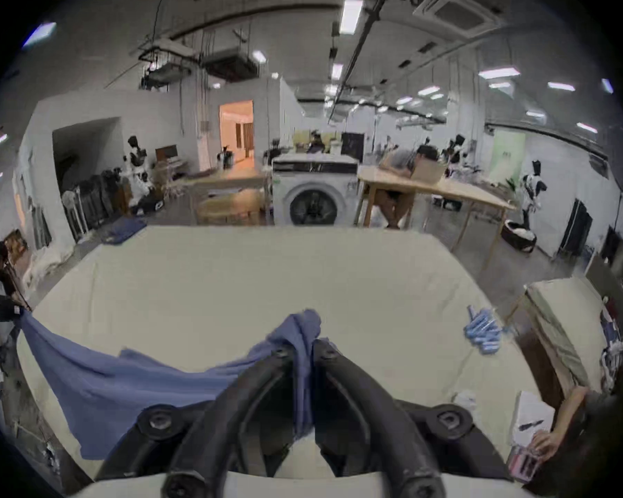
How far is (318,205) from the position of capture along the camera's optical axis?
4.585 feet

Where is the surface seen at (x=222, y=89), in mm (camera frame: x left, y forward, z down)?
(2674, 4389, -4984)

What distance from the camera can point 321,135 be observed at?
5.476 metres

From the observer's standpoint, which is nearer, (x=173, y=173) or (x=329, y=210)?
(x=329, y=210)

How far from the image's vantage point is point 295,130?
21.378 feet

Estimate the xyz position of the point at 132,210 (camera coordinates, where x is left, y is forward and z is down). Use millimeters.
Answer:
(3374, 2657, -769)

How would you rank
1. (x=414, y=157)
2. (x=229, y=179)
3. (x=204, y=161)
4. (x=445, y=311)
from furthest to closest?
(x=204, y=161)
(x=414, y=157)
(x=229, y=179)
(x=445, y=311)

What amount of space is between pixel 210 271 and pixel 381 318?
0.571m

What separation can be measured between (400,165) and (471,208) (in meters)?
1.190

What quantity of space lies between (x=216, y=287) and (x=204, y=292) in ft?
0.144

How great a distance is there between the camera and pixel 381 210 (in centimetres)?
192.7

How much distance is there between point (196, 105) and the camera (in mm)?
4072

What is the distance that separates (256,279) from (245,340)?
0.229m

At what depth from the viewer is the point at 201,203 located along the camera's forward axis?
179.1 cm

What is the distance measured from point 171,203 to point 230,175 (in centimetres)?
309.0

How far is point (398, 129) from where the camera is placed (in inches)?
245.92

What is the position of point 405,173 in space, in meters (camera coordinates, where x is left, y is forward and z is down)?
(-0.839, 1.565, -0.675)

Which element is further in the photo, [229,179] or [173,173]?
[173,173]

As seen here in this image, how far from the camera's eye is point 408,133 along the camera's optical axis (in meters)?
6.255

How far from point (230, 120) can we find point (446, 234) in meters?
6.672

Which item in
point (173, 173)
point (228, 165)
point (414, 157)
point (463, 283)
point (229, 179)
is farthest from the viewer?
point (173, 173)

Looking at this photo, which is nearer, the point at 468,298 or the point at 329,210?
the point at 468,298

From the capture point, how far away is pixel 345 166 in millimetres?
1222
